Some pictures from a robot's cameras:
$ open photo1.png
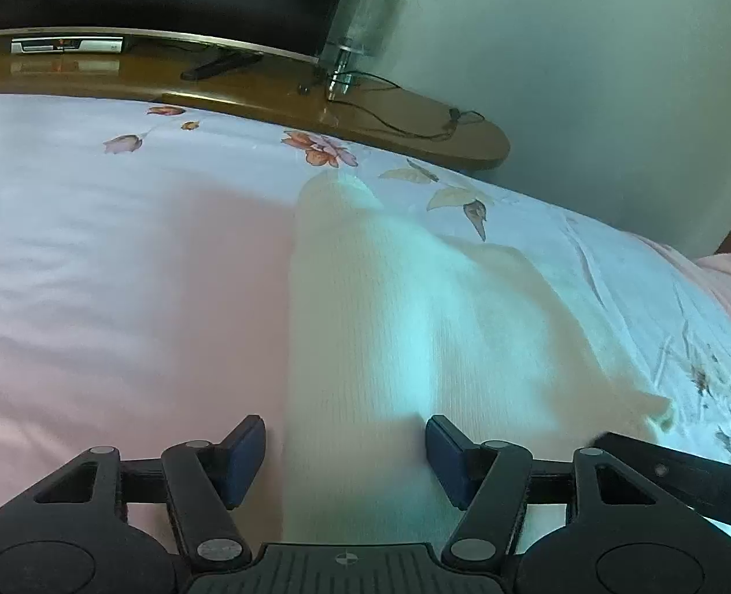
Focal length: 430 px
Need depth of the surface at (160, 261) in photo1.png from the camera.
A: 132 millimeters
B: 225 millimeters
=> B
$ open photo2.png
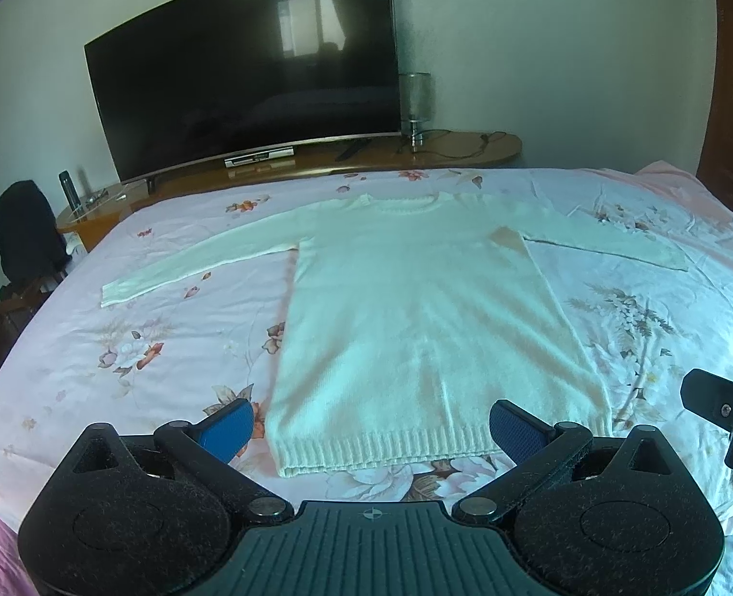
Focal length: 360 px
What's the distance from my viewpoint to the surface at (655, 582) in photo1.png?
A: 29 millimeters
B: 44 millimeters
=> B
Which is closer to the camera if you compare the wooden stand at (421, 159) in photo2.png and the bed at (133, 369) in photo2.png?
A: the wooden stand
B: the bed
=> B
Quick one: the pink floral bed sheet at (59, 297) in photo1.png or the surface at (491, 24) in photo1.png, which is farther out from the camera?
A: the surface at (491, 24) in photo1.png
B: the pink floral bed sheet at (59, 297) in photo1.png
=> A
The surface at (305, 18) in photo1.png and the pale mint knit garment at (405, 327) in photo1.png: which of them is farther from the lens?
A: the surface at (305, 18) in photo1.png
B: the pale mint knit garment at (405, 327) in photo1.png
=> A
